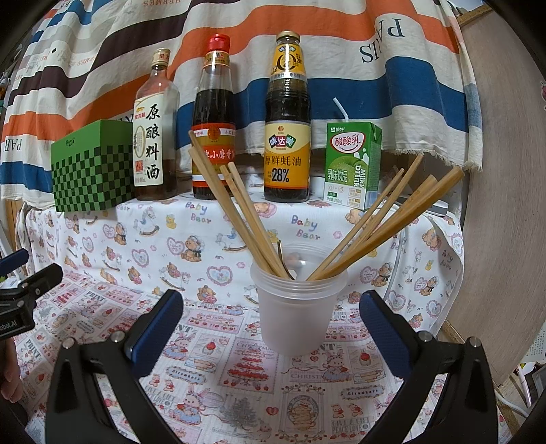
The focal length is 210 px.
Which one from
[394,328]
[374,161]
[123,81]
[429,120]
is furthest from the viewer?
[123,81]

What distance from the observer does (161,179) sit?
26.2 cm

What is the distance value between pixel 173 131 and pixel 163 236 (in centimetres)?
15.9

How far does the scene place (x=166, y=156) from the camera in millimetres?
263

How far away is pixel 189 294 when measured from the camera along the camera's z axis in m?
0.28

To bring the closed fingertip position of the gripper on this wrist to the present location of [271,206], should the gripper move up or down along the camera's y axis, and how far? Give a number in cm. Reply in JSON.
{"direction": "up", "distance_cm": 6.5}

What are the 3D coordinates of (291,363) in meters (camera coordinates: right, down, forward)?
(0.021, 0.139, 0.186)

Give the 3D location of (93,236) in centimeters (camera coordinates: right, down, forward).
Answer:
(-30.5, 1.0, 26.1)

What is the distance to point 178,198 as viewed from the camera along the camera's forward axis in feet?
0.87

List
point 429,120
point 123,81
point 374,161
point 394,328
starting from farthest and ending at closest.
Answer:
point 123,81
point 374,161
point 429,120
point 394,328

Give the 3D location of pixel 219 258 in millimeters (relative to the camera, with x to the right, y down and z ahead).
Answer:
(-67, 36, 263)

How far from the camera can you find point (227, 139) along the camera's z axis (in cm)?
25.0

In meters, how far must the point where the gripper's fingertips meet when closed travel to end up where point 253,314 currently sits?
0.16

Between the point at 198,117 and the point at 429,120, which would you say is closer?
the point at 429,120

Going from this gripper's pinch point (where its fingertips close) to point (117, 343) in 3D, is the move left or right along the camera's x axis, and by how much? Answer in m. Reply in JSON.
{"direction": "left", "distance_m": 0.062}

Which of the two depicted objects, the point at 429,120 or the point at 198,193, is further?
the point at 198,193

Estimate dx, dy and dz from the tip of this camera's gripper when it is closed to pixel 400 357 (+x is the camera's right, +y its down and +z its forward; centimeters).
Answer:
(4.9, 1.3, -7.0)

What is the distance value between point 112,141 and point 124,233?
0.461ft

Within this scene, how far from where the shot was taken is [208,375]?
164 millimetres

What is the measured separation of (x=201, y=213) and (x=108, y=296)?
0.748 feet

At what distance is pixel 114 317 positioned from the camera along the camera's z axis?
8.49 inches

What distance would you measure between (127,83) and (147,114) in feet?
0.50

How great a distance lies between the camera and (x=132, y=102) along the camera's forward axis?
0.29 metres

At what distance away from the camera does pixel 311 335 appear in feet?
0.62

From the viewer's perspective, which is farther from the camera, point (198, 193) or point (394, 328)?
point (198, 193)

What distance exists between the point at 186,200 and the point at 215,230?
5.6 cm
